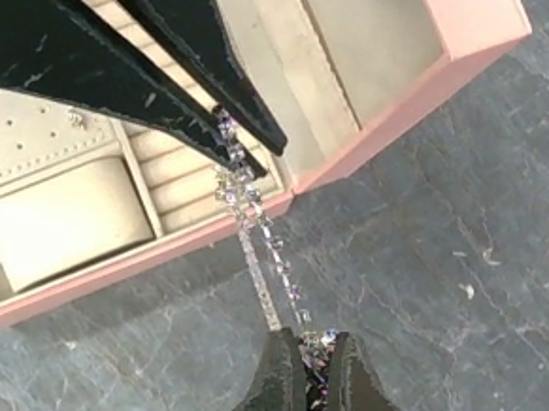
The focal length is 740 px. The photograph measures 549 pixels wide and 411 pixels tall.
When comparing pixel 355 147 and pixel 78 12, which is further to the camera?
pixel 355 147

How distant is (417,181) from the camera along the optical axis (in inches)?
17.37

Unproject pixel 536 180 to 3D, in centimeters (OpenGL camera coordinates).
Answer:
(16.1, 1.6, -44.4)

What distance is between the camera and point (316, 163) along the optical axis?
0.356m

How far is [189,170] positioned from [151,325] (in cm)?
10.6

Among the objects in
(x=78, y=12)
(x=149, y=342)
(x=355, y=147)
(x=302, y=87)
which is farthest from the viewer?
(x=149, y=342)

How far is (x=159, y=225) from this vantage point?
35.8cm

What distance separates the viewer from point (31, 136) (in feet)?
1.182

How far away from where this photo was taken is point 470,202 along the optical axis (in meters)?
0.441

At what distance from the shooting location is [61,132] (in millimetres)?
362

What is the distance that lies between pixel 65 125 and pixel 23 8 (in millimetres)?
265

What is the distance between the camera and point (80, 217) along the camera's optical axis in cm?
35.7

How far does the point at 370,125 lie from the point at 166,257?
0.163 meters

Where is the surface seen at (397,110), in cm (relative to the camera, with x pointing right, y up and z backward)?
(4.0, 3.1, -23.8)

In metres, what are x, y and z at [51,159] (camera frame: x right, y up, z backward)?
(-0.105, 0.021, -0.360)

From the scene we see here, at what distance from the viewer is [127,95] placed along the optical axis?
13.6 cm

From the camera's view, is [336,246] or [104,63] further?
[336,246]

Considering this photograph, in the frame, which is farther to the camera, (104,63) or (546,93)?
(546,93)

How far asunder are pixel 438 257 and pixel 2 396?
26.2 centimetres

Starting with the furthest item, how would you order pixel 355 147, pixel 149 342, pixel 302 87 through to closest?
pixel 149 342
pixel 302 87
pixel 355 147

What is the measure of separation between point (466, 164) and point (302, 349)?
333mm

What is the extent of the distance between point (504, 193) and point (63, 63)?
36.5 cm

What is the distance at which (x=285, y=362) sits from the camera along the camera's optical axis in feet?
0.408
